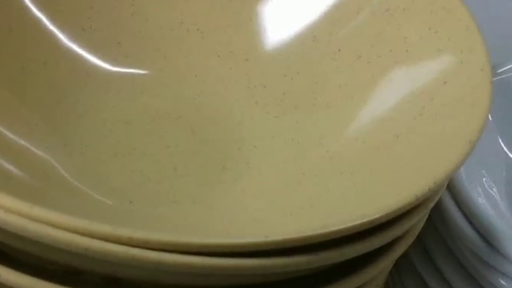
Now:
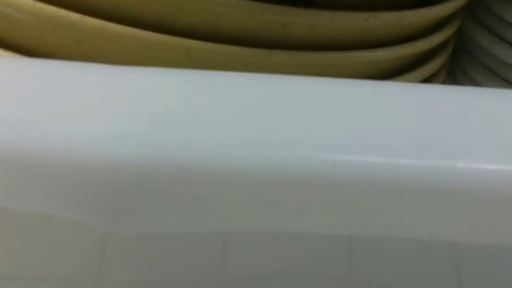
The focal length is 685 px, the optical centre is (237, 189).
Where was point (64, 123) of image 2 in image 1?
out of view
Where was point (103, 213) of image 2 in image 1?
out of view
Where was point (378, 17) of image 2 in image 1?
out of view
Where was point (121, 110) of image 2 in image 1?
out of view
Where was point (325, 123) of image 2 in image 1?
out of view
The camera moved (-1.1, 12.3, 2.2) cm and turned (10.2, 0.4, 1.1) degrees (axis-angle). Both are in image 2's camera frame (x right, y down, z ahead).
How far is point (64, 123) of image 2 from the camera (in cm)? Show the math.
In image 1: out of view, so can't triangulate
Depth ≈ 12.5 cm
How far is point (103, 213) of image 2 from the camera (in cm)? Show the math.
In image 1: out of view, so can't triangulate
Depth ≈ 12.6 cm
